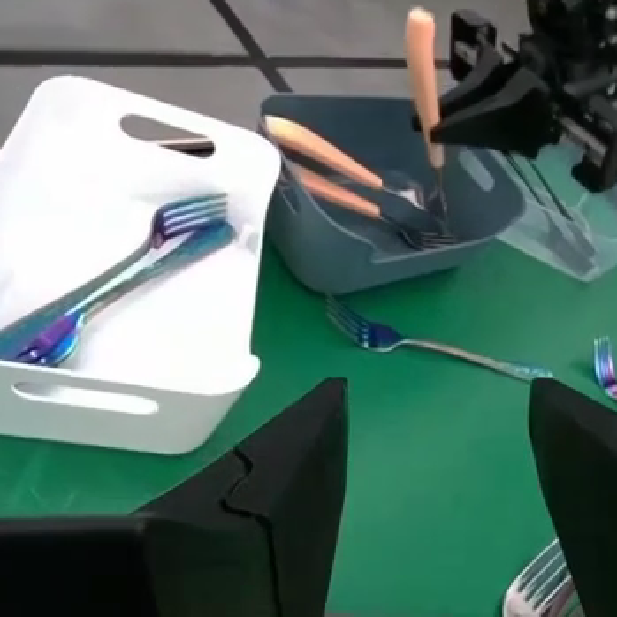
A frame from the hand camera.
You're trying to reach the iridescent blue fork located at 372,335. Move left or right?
Left.
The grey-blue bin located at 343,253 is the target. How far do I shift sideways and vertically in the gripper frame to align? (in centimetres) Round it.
Left: 4 cm, down: 4 cm.
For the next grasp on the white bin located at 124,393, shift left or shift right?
Left.
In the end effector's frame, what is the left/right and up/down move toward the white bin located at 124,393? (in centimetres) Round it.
Left: 12 cm, down: 6 cm.
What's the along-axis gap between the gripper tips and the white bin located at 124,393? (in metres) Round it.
About 0.12 m.
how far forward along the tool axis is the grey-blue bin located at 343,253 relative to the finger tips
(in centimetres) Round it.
About 27 cm.
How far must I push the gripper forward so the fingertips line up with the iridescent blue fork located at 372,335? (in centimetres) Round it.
About 29 cm.
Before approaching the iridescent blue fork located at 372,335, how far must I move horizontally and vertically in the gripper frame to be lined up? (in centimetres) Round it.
Left: 2 cm, down: 11 cm.
